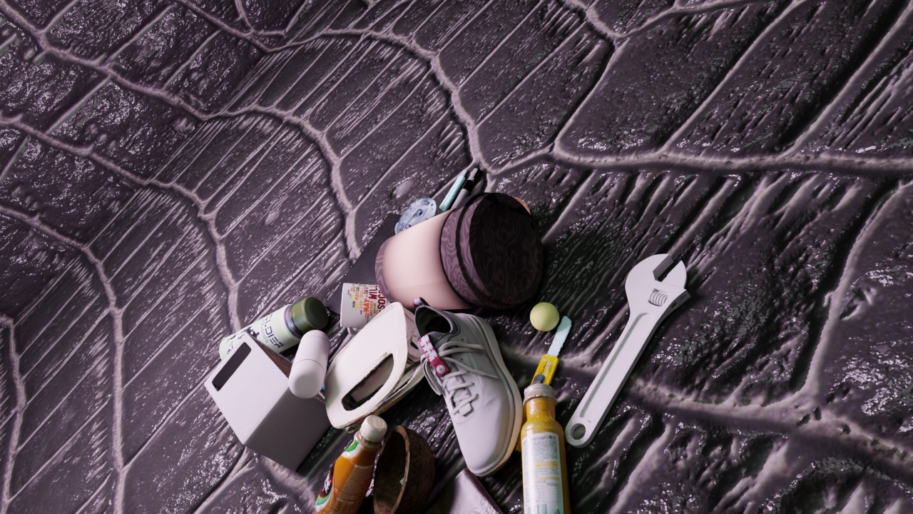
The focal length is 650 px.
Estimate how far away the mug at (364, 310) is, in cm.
110.7
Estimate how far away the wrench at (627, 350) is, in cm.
81.9
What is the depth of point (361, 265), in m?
1.23
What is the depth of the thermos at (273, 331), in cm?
126.6
